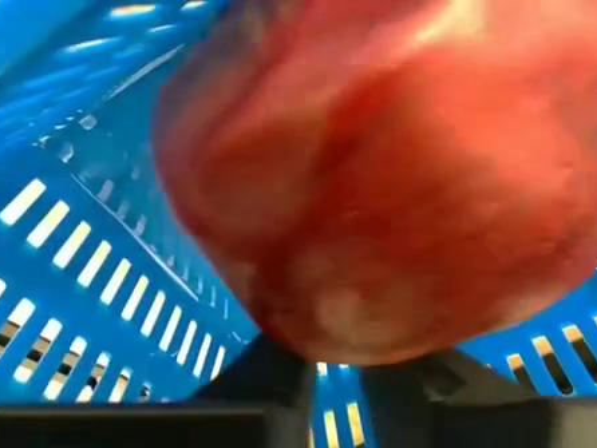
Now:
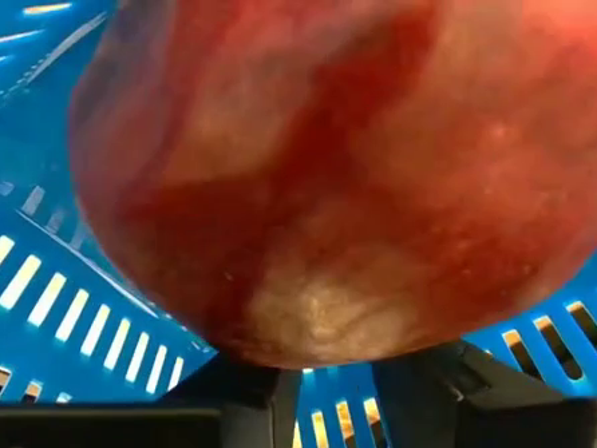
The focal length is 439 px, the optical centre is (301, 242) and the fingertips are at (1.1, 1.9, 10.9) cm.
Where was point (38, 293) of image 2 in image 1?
[108, 275]
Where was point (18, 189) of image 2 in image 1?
[97, 179]
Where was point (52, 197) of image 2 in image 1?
[121, 189]
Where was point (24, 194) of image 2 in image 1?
[100, 184]
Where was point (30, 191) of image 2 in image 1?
[103, 183]
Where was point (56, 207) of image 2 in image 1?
[124, 198]
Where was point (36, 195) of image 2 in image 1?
[107, 186]
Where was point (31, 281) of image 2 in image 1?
[103, 264]
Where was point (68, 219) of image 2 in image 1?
[133, 209]
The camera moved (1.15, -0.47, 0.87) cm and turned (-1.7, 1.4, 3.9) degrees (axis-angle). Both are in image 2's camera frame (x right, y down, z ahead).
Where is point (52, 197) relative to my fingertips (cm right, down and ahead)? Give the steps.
In image 1: (121, 189)
Lens distortion: small
Corrected for the turn = (121, 189) rotated by (1.7, -1.4, -3.9) degrees = (104, 188)
Disparity in x = 104 − 52 = 52 px
Pixels from centre = 104 − 301 = -197 px
Depth = (focal length × move right − pixels from centre × move ahead) ÷ disparity = (439 × 1.15 − (-197) × 0.87) ÷ 52 = (504.85 − (-171.39)) ÷ 52 = 676.24 ÷ 52 = 13.0 cm
Right of the camera = (x − centre x) × depth ÷ focal length = (52 − 301) × 13.0 ÷ 439 = -7.4 cm
Down from the camera = (y − centre y) × depth ÷ focal length = (197 − 242) × 13.0 ÷ 439 = -1.3 cm
Offset = (right, down, depth) − fingertips = (-7.4, -1.3, 13.0) − (1.1, 1.9, 10.9) = (-8.5, -3.2, 2.1) cm
Would the fingertips close on that exact spot? no
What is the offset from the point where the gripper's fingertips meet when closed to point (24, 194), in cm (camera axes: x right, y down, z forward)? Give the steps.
In image 1: (100, 184)
Lens distortion: small
Corrected for the turn = (100, 184) rotated by (1.7, -1.4, -3.9) degrees = (82, 184)
Disparity in x = 82 − 24 = 58 px
Pixels from centre = 82 − 301 = -219 px
Depth = (focal length × move right − pixels from centre × move ahead) ÷ disparity = (439 × 1.15 − (-219) × 0.87) ÷ 58 = (504.85 − (-190.53)) ÷ 58 = 695.38 ÷ 58 = 12.0 cm
Right of the camera = (x − centre x) × depth ÷ focal length = (24 − 301) × 12.0 ÷ 439 = -7.6 cm
Down from the camera = (y − centre y) × depth ÷ focal length = (194 − 242) × 12.0 ÷ 439 = -1.3 cm
Offset = (right, down, depth) − fingertips = (-7.6, -1.3, 12.0) − (1.1, 1.9, 10.9) = (-8.7, -3.2, 1.1) cm
Would the fingertips close on that exact spot? no
